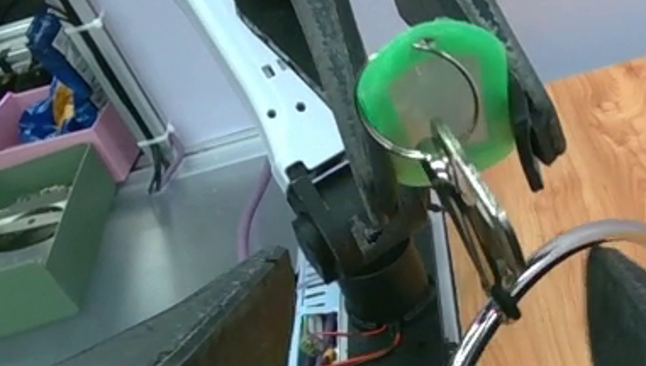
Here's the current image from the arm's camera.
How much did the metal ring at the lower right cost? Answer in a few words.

Can't tell from the photo

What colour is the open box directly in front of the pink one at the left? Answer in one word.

Green

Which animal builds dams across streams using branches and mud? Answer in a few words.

The beaver

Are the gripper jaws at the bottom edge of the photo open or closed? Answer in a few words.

They are open

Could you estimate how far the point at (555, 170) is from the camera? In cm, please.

Approx. 60.6 cm

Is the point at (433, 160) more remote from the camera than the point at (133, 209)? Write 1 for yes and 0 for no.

0

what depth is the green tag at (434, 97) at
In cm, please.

Approx. 9.8 cm

